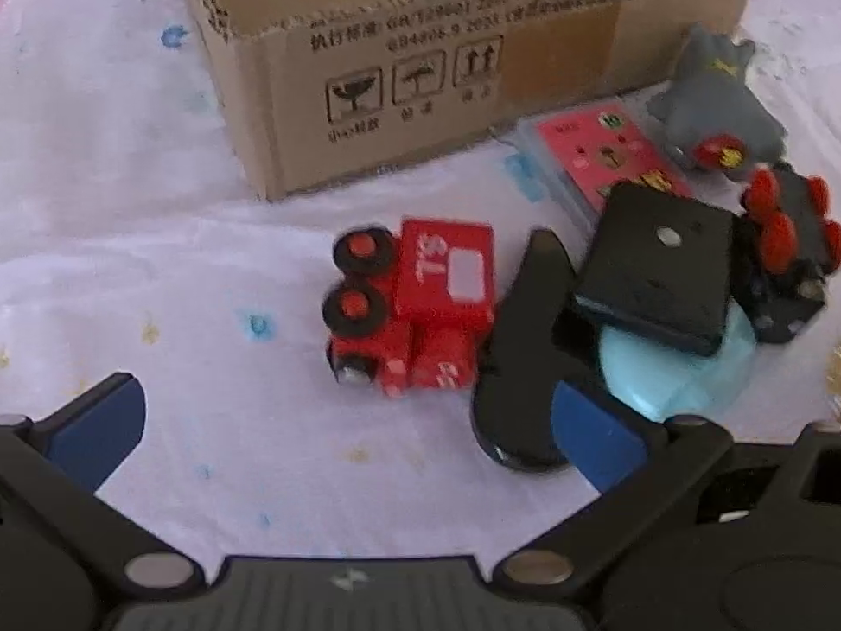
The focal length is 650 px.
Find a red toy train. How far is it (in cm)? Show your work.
Position in the image: (410, 312)
Edges: (322, 307), (493, 307)
Size in pixels = 493 - 322 = 171 px
Real size ≈ 4.8 cm
Distance from the camera = focal length × real size / size in pixels = 650 × 4.8 / 171 = 18.2 cm
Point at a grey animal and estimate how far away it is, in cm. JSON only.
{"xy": [713, 121], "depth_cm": 21.7}
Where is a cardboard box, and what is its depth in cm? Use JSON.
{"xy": [358, 47], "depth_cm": 19.6}
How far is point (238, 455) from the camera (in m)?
0.180
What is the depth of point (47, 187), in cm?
24.4
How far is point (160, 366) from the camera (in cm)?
19.8
